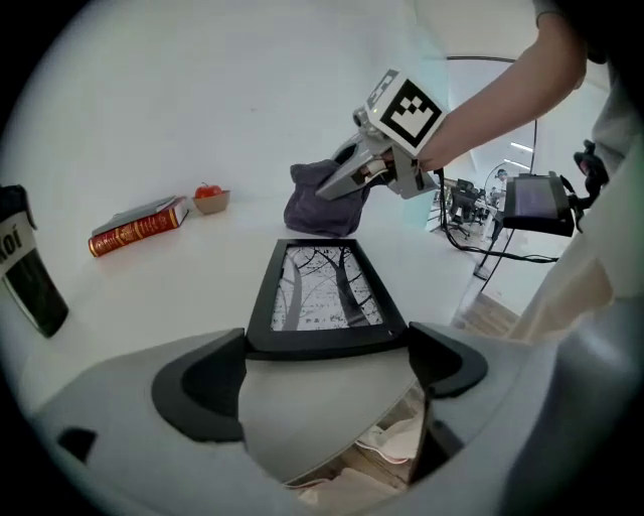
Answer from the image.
- How much distance separates the camera from the cloth located at (x=320, y=203)? Measure in centimetres.
- 23.0 centimeters
- How far from the camera would you say pixel (x=430, y=131) is? Measure in centimetres.
- 10.1 centimeters
- Which is at less depth: pixel (x=459, y=263) or pixel (x=318, y=380)?
- Pixel (x=318, y=380)
- Could you estimate how far pixel (x=321, y=234) is from the camera? Measure in centimetres.
- 26.2 centimeters
- How far does the camera sit from pixel (x=228, y=244)? Measure in centimetres.
- 22.5 centimeters
- Does pixel (x=311, y=211) appear deeper in the image than pixel (x=443, y=294)? Reply YES or NO.
- YES
